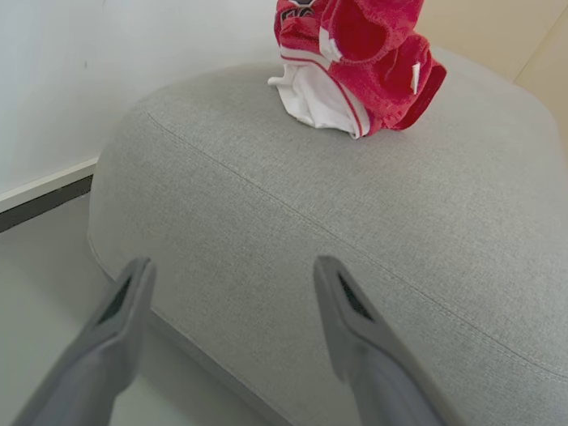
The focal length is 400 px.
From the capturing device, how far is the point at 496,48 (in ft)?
4.081

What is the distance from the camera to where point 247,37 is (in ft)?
3.187

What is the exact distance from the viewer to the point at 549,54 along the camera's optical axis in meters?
1.188

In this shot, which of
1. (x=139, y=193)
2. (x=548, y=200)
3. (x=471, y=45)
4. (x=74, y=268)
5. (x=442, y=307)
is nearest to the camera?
(x=442, y=307)

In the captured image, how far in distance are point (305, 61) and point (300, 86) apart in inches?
1.09

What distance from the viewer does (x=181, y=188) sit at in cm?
38.7

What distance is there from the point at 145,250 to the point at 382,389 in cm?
39.9

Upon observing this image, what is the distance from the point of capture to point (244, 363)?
0.423 meters

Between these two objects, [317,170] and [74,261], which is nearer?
[317,170]

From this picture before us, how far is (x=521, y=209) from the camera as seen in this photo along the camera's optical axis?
0.458m

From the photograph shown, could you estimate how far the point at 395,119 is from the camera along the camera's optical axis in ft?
1.448

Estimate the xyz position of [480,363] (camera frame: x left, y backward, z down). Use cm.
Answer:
(-16.0, -33.7, 12.4)

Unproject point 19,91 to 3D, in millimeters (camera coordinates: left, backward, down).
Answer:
(363, -503, -171)

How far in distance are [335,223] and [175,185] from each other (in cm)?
16.0

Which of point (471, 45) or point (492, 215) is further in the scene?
point (471, 45)

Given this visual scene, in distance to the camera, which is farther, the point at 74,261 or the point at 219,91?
the point at 74,261

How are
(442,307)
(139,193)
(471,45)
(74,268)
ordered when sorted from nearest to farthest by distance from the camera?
(442,307) → (139,193) → (74,268) → (471,45)

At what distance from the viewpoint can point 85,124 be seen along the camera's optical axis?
0.645m

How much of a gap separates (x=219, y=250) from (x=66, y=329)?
30.2 cm

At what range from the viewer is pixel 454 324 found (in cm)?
34.3

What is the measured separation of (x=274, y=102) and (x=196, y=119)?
0.329 ft

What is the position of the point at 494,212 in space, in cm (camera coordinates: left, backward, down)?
(-21.3, -43.3, 0.1)

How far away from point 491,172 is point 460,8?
0.974 meters
